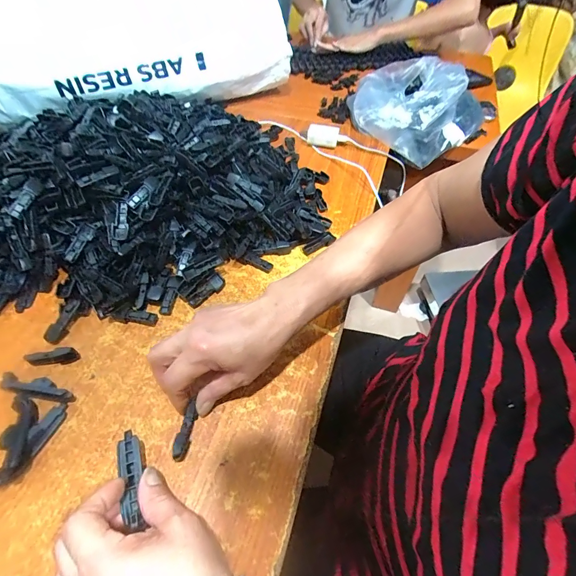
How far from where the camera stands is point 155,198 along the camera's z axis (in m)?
0.42

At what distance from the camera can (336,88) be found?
30.68 inches

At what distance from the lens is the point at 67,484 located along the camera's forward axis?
11.73 inches

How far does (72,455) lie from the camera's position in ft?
1.02

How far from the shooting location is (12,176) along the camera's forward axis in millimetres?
384

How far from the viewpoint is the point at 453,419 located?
0.23 meters

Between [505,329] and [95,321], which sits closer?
[505,329]

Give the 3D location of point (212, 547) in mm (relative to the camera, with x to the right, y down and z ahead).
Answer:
(-51, 174, 236)

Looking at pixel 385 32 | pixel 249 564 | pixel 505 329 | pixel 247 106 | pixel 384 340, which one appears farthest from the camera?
pixel 385 32

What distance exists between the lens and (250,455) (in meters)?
0.31

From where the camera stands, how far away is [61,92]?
0.55 metres

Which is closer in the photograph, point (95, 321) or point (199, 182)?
point (95, 321)

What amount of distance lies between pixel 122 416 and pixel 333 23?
1172 millimetres

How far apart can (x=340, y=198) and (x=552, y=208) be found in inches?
13.39

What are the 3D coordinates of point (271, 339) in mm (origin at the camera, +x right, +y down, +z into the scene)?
(-14, 45, 301)

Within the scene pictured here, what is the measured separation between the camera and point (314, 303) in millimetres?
317

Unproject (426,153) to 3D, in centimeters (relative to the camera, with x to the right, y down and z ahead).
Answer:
(24.4, -23.6, 60.0)

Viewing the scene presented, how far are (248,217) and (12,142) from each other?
0.33m

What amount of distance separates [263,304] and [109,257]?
0.21 metres

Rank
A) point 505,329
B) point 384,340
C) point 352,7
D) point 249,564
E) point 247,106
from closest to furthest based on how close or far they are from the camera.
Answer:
point 505,329, point 249,564, point 384,340, point 247,106, point 352,7

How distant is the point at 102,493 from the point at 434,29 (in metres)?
1.11

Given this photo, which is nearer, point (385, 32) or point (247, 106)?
point (247, 106)

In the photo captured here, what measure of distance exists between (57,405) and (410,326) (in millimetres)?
993
